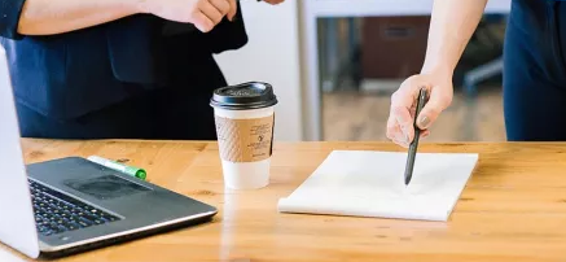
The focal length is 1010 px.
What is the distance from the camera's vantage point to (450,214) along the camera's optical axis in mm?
1224

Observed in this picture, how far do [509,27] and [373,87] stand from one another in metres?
2.33

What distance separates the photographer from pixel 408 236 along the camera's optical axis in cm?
116

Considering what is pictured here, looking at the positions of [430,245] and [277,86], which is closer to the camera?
[430,245]

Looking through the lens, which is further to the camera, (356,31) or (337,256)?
(356,31)

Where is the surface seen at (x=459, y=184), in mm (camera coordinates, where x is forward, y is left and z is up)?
(1326, -232, -71)

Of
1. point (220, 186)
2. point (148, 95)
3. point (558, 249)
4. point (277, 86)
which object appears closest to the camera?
point (558, 249)

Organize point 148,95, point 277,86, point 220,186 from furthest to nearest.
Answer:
1. point 277,86
2. point 148,95
3. point 220,186

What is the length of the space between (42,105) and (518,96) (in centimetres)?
79

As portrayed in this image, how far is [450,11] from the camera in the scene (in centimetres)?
162

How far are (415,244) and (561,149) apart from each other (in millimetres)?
458

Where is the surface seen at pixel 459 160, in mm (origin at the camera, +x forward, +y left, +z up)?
(1448, -253, -42)

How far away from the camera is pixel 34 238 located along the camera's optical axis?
1.11m

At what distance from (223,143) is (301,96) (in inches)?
78.1

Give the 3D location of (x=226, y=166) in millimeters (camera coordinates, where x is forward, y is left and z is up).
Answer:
(1370, 77, -48)

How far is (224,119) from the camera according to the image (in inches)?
52.7

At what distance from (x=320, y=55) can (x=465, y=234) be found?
2243 millimetres

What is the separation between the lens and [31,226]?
1.11 metres

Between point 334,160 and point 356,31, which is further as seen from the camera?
point 356,31

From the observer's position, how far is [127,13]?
5.13ft

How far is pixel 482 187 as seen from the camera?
52.4 inches

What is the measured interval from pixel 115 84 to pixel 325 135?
217 cm

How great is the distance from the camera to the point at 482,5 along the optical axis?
5.43 feet
